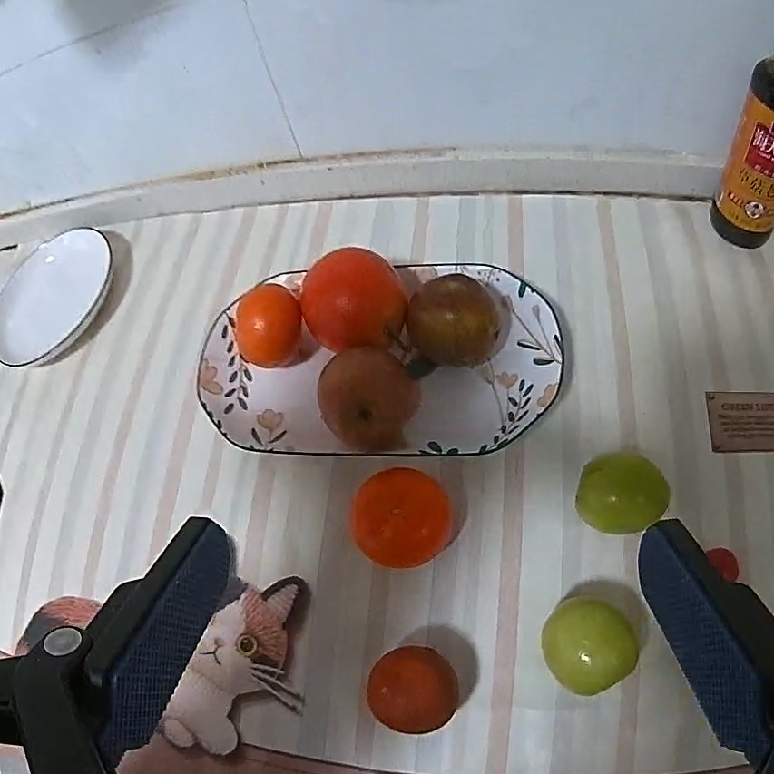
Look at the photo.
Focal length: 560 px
To pick up the brown fruit at x=367, y=395, how wide is it across? Give it in centimetres. Tell me briefly.
roughly 6.4 centimeters

Order the floral plate at x=473, y=411 and the brown fruit at x=367, y=395 by distance to the camera: which is closest? Answer in a sentence.
The brown fruit is in front.

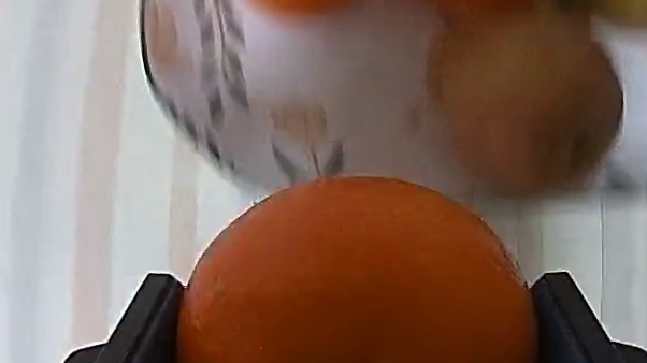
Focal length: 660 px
Order the white round plate at x=281, y=99 and the brown fruit at x=525, y=89 by distance to the camera: which is closest? Answer in a sentence.
The brown fruit is in front.

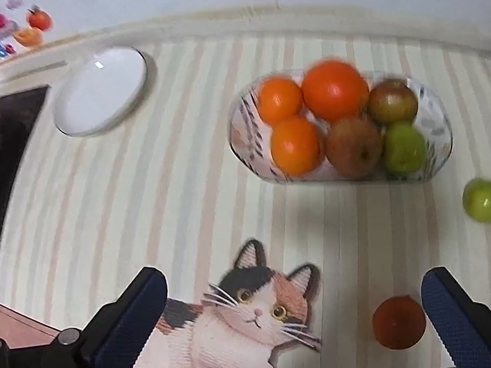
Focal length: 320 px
Order the white plate at x=100, y=92 and the brown fruit at x=354, y=145 by distance to the camera: which is closest? Answer in a sentence.
The brown fruit is in front.

